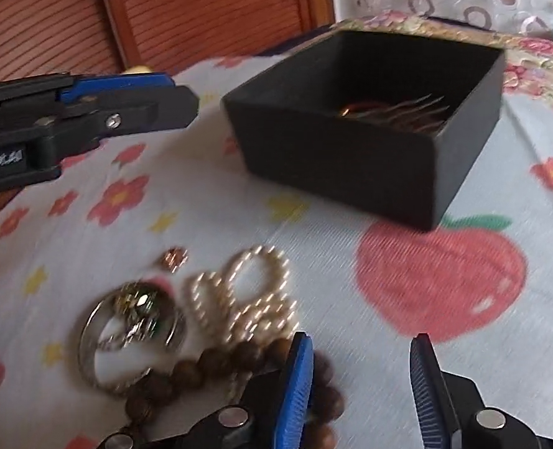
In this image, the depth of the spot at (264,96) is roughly 23.0 cm.
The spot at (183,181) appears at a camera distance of 26.5 cm.
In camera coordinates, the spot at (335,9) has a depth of 213.3 cm.
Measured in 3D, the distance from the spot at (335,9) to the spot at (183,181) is 232.6 cm.
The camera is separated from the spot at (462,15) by 166.3 cm.
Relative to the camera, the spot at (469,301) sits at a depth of 14.1 cm.
